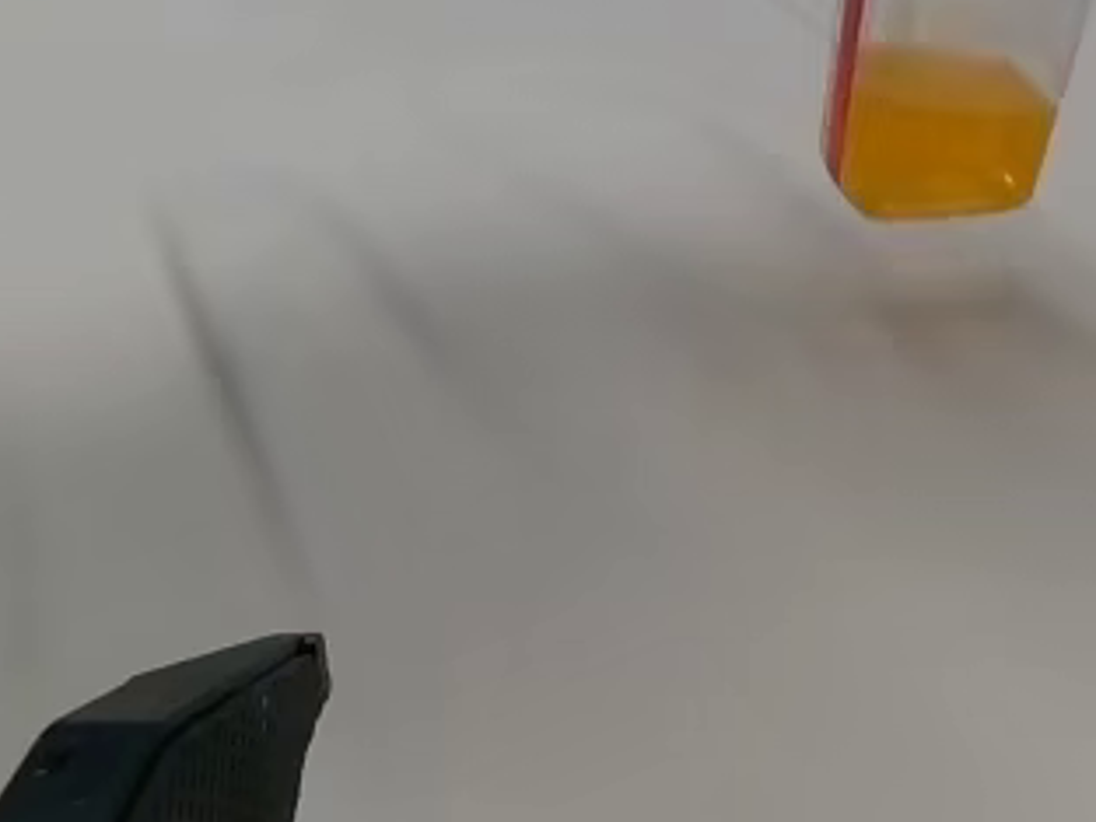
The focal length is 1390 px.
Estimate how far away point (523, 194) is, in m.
0.435
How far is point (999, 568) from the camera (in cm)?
31.8
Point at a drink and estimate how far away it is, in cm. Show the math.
Pixel: (943, 127)
Endpoints: (931, 214), (959, 49)
Apparent size = sqrt((959 - 931)^2 + (214 - 49)^2) = 167 px
Real size: about 4.5 cm
Depth = focal length * real size / apparent size = 1390 * 4.5 / 167 = 37.5 cm
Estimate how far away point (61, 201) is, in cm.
41.4
